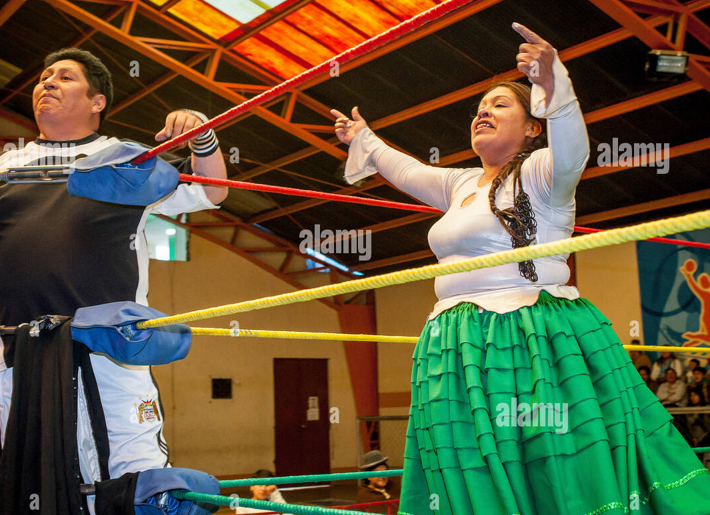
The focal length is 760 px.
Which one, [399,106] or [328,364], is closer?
[399,106]

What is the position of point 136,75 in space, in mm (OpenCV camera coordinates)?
(-2627, -2185, 9079)

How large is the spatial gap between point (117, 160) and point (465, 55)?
20.0 feet

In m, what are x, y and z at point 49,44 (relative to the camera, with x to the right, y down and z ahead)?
(-3.70, -2.59, 9.15)

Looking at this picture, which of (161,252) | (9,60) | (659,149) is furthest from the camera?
(161,252)

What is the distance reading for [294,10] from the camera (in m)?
7.44

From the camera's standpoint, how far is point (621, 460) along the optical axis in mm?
1360

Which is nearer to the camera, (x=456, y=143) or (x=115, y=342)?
(x=115, y=342)

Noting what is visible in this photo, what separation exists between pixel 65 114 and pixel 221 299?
10.5 metres

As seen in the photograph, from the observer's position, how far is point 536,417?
1370 mm

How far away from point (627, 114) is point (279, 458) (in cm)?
774

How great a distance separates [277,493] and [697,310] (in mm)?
5782

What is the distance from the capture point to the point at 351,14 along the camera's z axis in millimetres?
7191

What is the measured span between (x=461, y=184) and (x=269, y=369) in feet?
35.7

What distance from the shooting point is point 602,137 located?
7650 millimetres

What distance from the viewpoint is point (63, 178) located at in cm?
143

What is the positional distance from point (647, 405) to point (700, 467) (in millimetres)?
142

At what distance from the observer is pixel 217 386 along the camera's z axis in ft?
38.5

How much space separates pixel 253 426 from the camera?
1203 cm

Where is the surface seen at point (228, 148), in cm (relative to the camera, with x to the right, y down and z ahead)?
(-167, -144, 996)

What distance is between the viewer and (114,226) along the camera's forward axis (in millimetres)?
1632

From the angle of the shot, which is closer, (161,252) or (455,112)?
(455,112)

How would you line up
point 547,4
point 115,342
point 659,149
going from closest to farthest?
point 115,342
point 547,4
point 659,149
